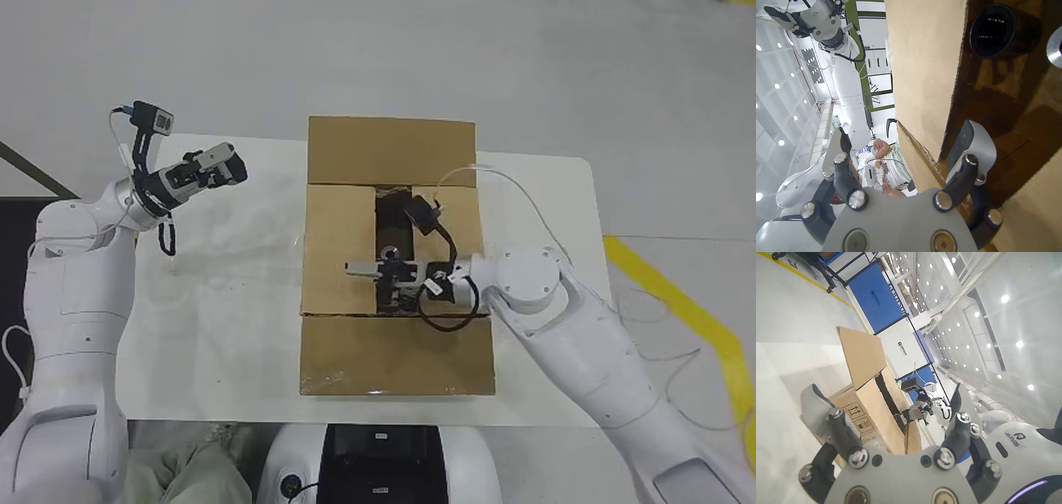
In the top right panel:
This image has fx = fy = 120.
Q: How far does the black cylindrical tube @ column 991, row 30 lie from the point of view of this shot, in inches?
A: 4.1 in
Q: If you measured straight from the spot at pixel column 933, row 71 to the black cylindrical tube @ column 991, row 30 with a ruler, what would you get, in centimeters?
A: 8.4 cm
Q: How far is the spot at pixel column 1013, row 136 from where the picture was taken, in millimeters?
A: 149 mm
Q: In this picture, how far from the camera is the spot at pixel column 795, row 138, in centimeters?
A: 459.9 cm
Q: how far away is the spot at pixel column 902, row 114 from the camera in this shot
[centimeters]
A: 18.6 cm
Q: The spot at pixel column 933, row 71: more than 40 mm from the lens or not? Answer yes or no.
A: yes
